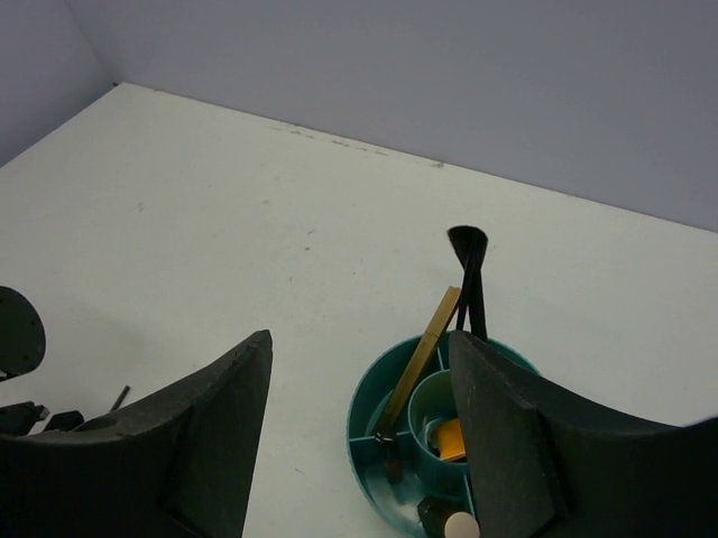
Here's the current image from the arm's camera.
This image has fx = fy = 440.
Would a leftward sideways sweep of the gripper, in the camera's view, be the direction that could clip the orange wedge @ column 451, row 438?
no
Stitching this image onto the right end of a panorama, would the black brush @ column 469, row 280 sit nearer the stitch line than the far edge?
no
